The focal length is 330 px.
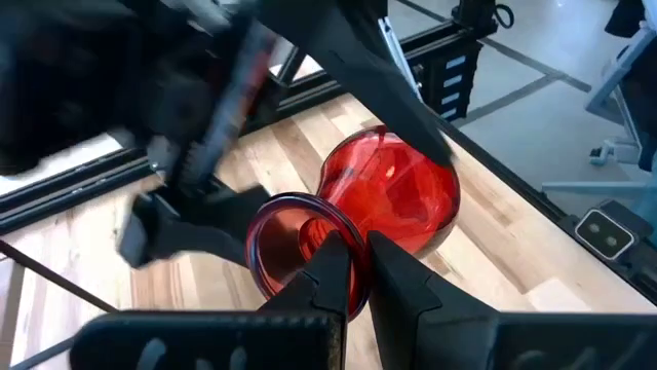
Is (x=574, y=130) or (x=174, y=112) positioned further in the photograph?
(x=574, y=130)

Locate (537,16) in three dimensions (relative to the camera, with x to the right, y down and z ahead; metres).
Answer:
(1.565, -1.293, 2.489)

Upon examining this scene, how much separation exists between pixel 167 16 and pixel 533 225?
1.362 feet

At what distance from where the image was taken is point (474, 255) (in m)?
0.374

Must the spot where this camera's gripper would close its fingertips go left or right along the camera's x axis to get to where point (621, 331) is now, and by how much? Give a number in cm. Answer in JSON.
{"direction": "right", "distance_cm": 2.2}

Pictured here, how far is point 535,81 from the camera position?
1975 mm

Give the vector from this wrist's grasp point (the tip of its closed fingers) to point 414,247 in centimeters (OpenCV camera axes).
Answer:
(2.2, 0.3, 1.7)

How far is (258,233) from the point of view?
0.360ft

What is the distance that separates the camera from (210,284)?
39.7cm

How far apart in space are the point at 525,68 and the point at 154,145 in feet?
8.069

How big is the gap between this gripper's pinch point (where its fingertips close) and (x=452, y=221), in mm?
51

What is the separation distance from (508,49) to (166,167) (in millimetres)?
2638

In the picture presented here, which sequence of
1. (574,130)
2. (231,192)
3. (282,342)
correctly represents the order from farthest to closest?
(574,130) → (231,192) → (282,342)

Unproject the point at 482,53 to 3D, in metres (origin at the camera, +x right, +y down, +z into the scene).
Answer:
(1.047, -0.920, 2.269)

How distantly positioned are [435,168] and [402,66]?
1.542 ft

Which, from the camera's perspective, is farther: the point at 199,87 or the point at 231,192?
the point at 231,192

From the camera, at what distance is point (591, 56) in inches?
81.37

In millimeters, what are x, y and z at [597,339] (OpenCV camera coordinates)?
(29, 17, 36)

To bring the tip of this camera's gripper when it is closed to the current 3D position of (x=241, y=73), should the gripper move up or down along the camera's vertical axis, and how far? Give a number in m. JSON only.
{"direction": "up", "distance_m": 0.063}

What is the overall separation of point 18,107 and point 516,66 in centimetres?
250.4

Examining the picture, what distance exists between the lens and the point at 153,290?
1.318 feet

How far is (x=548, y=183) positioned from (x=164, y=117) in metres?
1.643

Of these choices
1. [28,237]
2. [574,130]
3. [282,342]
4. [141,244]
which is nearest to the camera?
[282,342]

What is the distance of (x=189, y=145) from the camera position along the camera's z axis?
0.140 metres

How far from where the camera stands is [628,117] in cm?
98.3

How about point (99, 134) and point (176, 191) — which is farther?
point (176, 191)

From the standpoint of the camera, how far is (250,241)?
0.111 metres
